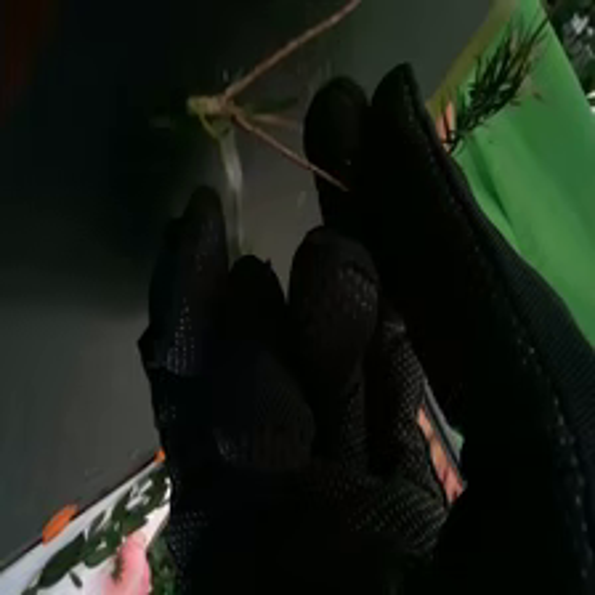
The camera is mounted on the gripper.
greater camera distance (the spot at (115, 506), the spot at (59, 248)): spot at (115, 506)
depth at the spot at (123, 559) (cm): 30.8
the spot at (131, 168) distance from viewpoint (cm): 10.2
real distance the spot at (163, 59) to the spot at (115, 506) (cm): 19.5
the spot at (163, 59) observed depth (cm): 9.3
